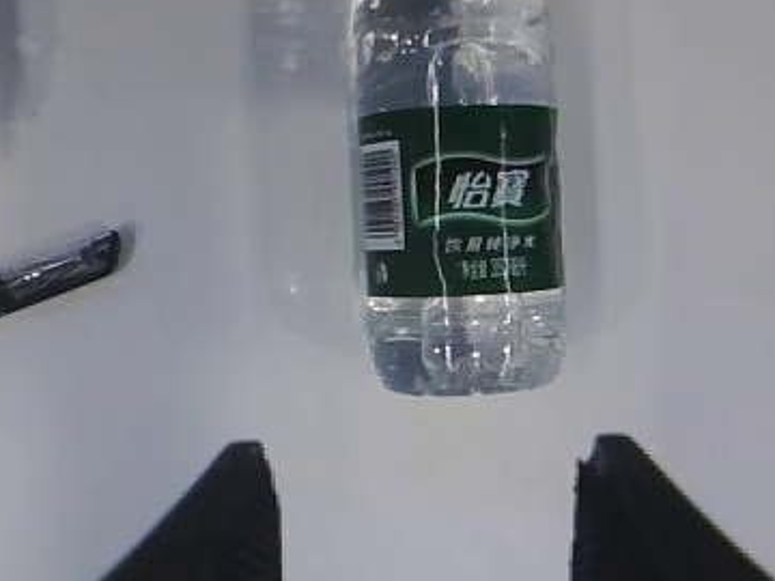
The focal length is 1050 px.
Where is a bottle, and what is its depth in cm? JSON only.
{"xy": [455, 39], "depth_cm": 29.8}
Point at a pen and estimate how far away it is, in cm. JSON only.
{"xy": [52, 276], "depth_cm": 33.8}
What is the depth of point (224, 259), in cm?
34.9
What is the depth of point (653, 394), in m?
0.359
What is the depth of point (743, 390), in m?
0.361
